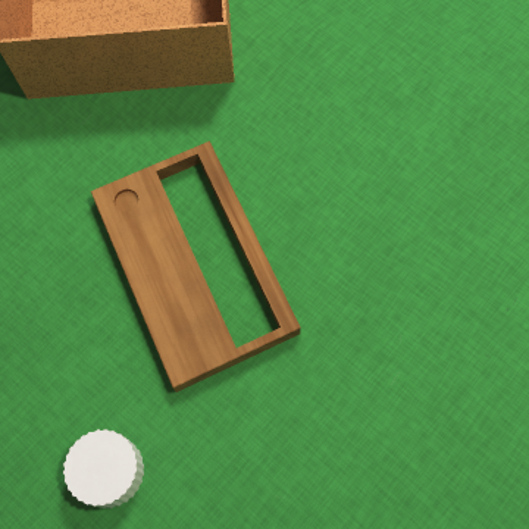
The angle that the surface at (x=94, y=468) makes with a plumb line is 90 deg.
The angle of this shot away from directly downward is 18 deg.
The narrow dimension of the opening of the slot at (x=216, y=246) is 3 centimeters.
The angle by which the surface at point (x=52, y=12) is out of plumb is 90 deg.
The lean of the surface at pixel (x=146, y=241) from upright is 90 deg.
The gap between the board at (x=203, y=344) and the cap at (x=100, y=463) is 4 centimeters.
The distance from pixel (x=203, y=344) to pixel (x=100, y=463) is 9 centimeters.
